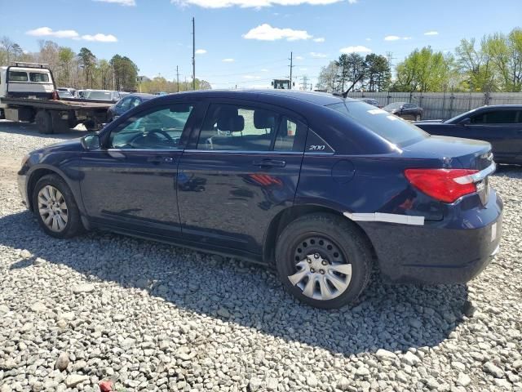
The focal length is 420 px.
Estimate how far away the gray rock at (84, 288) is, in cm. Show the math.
Edges: (72, 289), (95, 287)
Actual size ≈ 20.1 cm
Size in pixels = sqrt((95 - 72)^2 + (289 - 287)^2) = 23 px
Depth = focal length * actual size / size in pixels = 420 * 20.1 / 23 = 367.0 cm
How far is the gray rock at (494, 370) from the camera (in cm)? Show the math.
Edges: (484, 363), (503, 376)
Actual size ≈ 14.4 cm
Size in pixels = sqrt((503 - 484)^2 + (376 - 363)^2) = 23 px
Depth = focal length * actual size / size in pixels = 420 * 14.4 / 23 = 263.0 cm
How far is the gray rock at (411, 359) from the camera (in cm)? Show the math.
Edges: (402, 354), (419, 362)
Actual size ≈ 12.1 cm
Size in pixels = sqrt((419 - 402)^2 + (362 - 354)^2) = 19 px
Depth = focal length * actual size / size in pixels = 420 * 12.1 / 19 = 267.5 cm
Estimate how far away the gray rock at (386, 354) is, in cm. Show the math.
Edges: (376, 351), (396, 358)
Actual size ≈ 14.3 cm
Size in pixels = sqrt((396 - 376)^2 + (358 - 351)^2) = 21 px
Depth = focal length * actual size / size in pixels = 420 * 14.3 / 21 = 286.0 cm
